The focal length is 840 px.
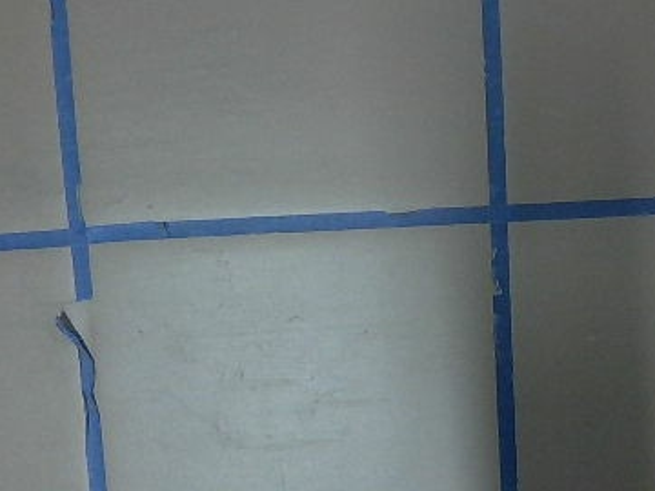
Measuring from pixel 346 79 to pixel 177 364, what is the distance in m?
0.193

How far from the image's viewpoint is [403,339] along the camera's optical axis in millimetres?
486

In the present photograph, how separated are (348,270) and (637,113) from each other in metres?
0.185

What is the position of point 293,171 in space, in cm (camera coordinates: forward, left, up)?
(48.2, 1.9, 4.2)

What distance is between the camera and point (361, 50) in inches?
18.48

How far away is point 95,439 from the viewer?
514 mm

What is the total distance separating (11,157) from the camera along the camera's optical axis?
1.639ft

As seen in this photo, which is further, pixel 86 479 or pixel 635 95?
pixel 86 479

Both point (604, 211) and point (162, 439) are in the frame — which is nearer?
point (604, 211)

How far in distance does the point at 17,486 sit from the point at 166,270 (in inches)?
6.34

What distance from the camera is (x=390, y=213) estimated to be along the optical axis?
1.569ft

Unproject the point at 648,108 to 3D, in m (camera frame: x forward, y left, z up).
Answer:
(0.455, -0.179, 0.077)

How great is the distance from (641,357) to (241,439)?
0.780 feet

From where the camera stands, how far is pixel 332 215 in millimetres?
482

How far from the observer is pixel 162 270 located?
497 mm

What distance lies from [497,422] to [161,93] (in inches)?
10.64

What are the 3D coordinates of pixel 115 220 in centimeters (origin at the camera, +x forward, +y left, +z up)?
(49.7, 12.1, 1.4)

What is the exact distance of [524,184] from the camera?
0.468m

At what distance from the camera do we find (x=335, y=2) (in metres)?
0.468

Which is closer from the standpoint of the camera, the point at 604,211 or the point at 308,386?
the point at 604,211

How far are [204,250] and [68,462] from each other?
15.3cm
